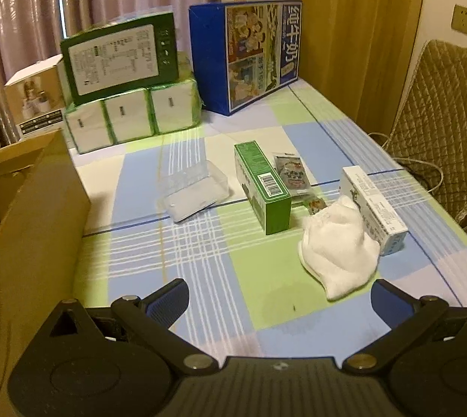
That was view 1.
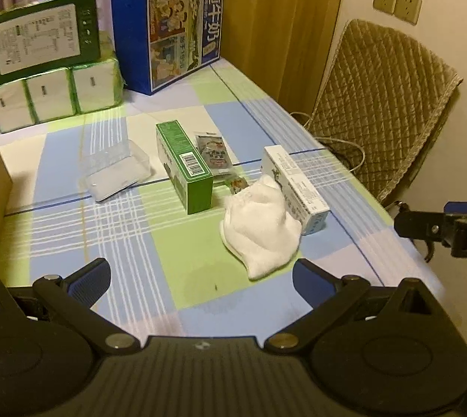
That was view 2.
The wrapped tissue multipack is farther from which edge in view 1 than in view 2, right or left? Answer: left
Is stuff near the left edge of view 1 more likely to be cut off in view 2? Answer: yes
